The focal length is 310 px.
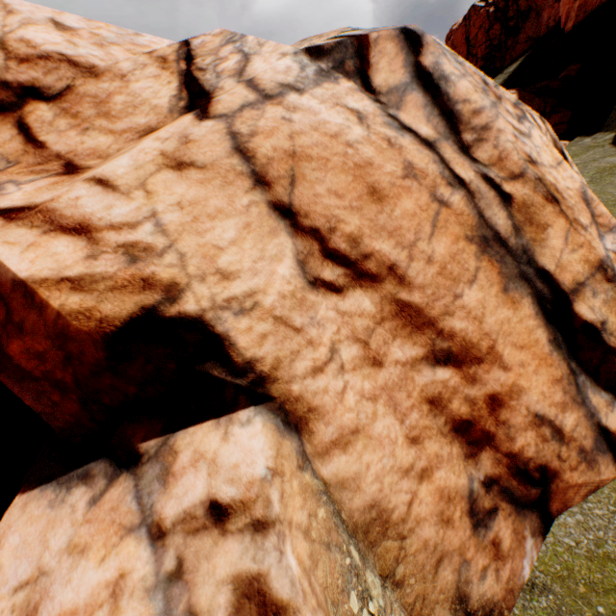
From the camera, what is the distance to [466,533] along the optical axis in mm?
3557

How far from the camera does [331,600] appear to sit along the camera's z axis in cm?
221

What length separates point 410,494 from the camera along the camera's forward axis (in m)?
3.34

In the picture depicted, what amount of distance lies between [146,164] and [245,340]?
220cm

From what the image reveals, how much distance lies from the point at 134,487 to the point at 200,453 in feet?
1.84

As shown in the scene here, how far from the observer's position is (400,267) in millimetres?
3941

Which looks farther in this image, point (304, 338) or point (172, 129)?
point (172, 129)

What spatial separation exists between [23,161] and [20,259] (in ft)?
7.28

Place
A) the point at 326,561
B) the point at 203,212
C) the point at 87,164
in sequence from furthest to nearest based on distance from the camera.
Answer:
1. the point at 87,164
2. the point at 203,212
3. the point at 326,561

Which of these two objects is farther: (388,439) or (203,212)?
(388,439)

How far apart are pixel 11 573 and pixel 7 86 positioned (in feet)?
18.2

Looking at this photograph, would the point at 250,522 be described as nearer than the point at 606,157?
Yes

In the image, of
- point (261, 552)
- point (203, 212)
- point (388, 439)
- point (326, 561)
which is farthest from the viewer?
point (388, 439)

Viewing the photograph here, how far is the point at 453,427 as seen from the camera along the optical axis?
12.5 feet

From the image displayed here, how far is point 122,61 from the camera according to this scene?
4.52 metres

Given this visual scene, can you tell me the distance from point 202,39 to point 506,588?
28.5ft

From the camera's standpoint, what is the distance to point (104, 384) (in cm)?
279

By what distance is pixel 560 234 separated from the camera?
192 inches

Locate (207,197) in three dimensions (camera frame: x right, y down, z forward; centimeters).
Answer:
(-105, -115, 321)

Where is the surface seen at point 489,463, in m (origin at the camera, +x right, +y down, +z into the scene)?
(2.28, 1.95, 3.87)

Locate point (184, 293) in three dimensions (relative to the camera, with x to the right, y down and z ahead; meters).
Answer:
(-1.15, -0.14, 2.86)

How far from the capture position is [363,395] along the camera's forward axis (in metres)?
3.36

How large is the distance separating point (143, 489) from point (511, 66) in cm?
4531
